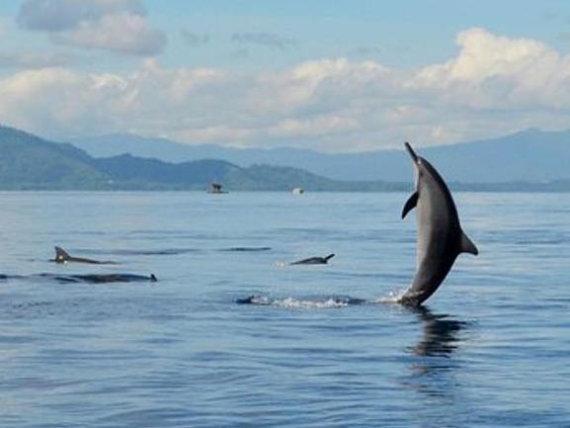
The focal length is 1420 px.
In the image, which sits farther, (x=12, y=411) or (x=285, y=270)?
(x=285, y=270)

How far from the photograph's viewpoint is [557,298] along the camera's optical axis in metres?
39.6

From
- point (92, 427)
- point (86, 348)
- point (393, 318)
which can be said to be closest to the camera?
point (92, 427)

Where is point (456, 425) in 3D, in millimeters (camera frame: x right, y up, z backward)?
(2194, -2702, -18338)

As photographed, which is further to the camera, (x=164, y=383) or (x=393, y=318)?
(x=393, y=318)

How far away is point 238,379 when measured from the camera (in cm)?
2282

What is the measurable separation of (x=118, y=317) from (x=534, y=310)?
10.5 meters

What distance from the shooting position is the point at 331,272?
167ft

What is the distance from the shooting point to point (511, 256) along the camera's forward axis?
62.6 m

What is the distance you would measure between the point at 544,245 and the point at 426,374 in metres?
51.7

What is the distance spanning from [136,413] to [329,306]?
1645 centimetres

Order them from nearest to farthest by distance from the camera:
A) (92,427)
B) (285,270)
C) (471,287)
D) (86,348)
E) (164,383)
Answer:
(92,427) < (164,383) < (86,348) < (471,287) < (285,270)

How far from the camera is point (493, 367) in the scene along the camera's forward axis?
2435 cm

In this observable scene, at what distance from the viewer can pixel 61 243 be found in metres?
78.1

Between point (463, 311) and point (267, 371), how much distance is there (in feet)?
40.7

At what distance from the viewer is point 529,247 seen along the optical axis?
7147 cm

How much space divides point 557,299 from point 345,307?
6.99m

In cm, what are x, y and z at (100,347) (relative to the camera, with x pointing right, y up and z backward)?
(-351, -254, -2698)

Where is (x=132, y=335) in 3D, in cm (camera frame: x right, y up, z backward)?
(-313, -250, -2923)

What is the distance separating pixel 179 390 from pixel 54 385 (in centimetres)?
198

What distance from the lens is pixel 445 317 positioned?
3336cm

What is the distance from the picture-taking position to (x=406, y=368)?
23881 mm

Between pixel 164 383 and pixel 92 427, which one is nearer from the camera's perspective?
pixel 92 427
